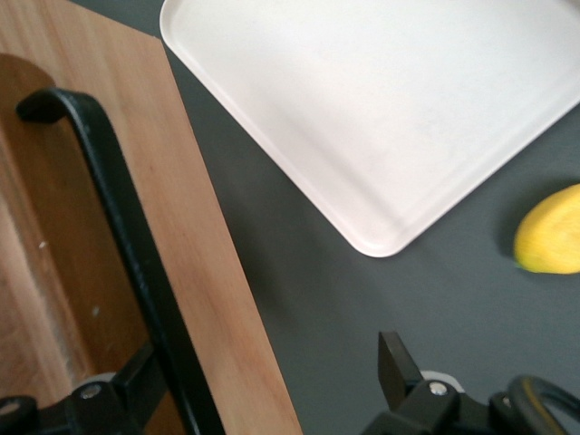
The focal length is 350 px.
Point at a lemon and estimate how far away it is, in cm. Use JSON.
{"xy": [546, 245], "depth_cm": 27.1}
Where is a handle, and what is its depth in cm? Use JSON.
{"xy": [49, 104], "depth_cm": 12.4}
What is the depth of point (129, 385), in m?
0.11
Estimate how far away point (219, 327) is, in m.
0.20
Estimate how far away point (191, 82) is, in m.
0.40
